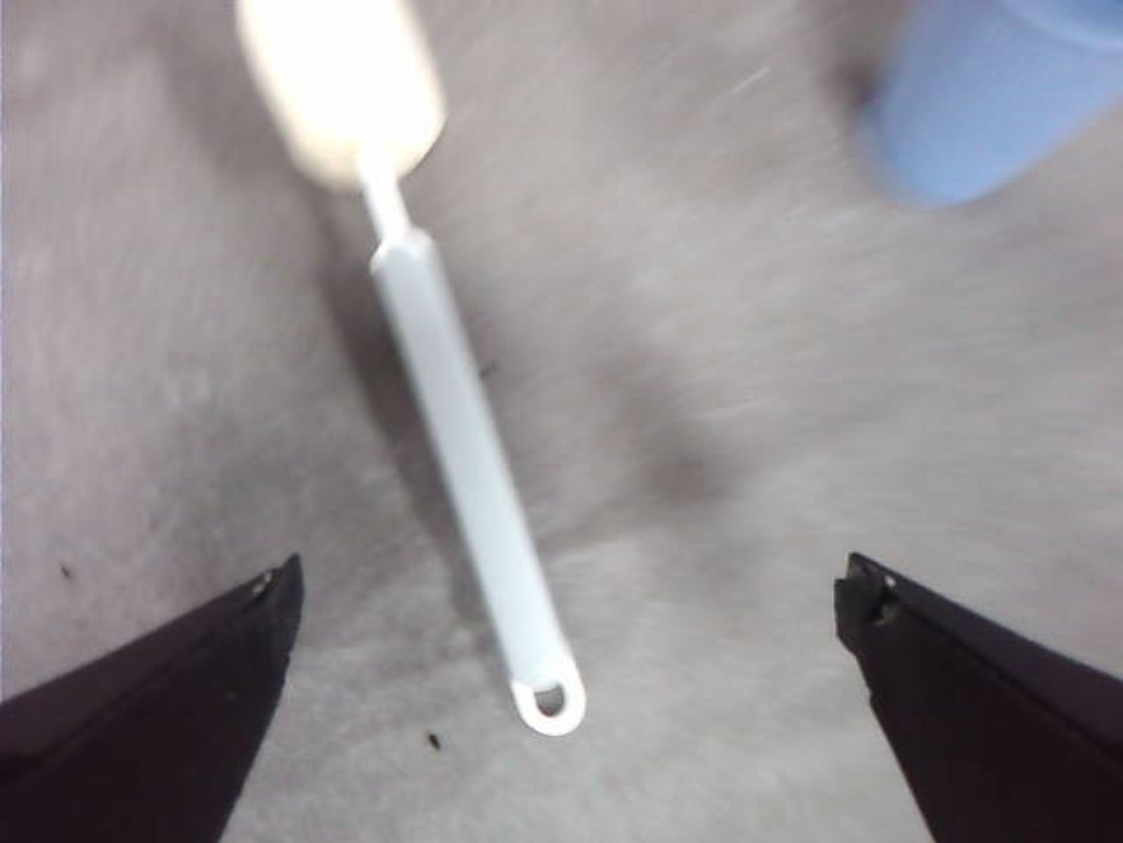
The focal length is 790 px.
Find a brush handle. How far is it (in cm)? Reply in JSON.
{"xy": [407, 267], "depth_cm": 26.7}
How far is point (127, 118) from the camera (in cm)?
30.4
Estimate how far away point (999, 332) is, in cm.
30.9
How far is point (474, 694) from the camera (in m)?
0.25
